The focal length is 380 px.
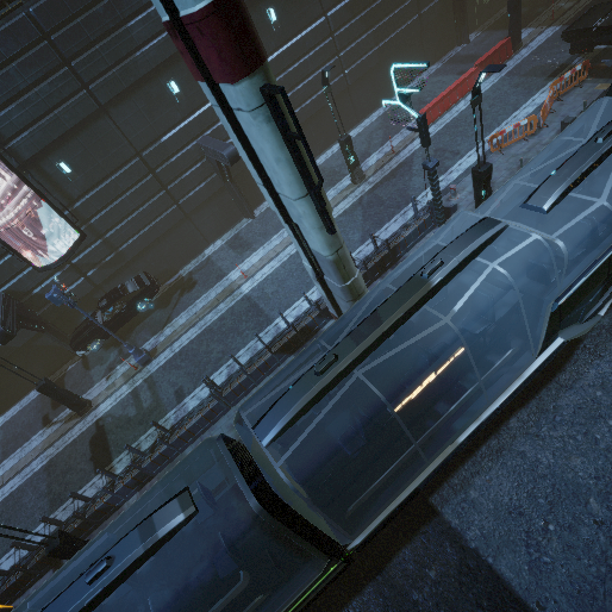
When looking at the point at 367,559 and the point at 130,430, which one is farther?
the point at 130,430

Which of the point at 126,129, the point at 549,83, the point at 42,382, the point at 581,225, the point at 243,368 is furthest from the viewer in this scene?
the point at 549,83

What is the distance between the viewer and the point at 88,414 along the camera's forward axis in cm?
1716

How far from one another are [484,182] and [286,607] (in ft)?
45.8

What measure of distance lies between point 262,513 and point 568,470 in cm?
825

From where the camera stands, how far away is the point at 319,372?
271 inches

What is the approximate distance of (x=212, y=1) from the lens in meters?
5.92

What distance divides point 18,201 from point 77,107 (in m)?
4.83

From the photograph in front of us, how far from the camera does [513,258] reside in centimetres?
990

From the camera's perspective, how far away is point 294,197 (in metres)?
8.41

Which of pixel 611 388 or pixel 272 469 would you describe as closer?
pixel 272 469

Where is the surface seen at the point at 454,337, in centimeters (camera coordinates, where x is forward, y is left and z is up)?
(866, -334, -73)

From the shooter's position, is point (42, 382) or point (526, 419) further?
point (42, 382)

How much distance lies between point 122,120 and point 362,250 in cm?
1235

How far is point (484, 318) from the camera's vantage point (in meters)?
8.08

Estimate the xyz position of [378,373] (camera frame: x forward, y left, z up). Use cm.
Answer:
(877, -165, -156)

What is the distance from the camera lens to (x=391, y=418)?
7547mm

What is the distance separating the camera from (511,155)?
16631 millimetres

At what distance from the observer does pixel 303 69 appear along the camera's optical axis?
67.8 ft

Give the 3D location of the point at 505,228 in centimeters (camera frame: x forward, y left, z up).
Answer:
(767, -394, 153)

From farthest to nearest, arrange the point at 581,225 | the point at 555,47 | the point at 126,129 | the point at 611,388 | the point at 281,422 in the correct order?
the point at 555,47, the point at 126,129, the point at 611,388, the point at 581,225, the point at 281,422

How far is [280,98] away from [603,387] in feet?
36.8

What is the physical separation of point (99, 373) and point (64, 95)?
488 inches
